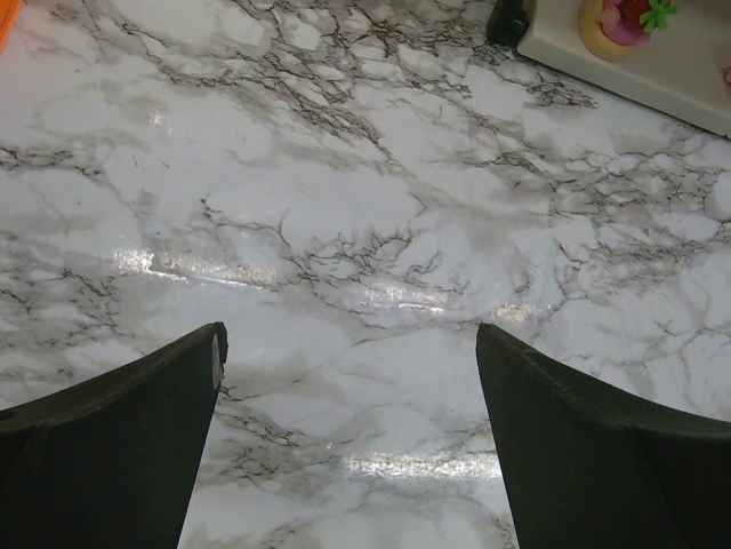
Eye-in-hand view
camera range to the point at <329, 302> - 12.2 inches
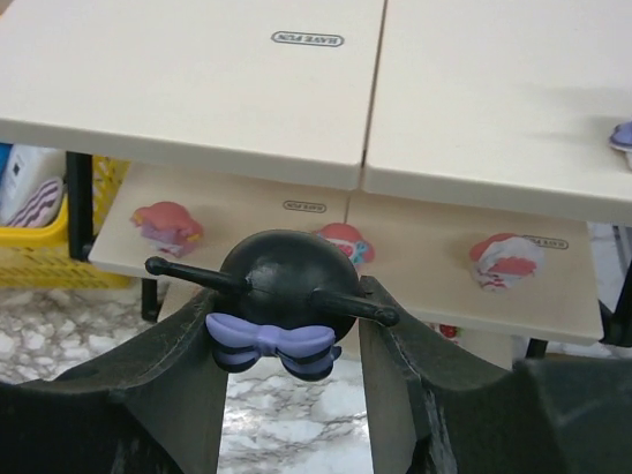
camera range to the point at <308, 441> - 22.1 inches
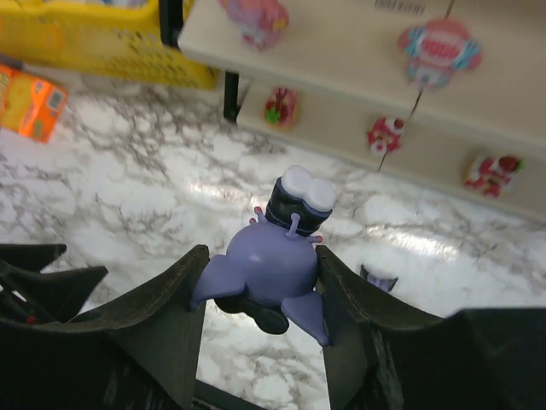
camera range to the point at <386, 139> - 17.4 inches
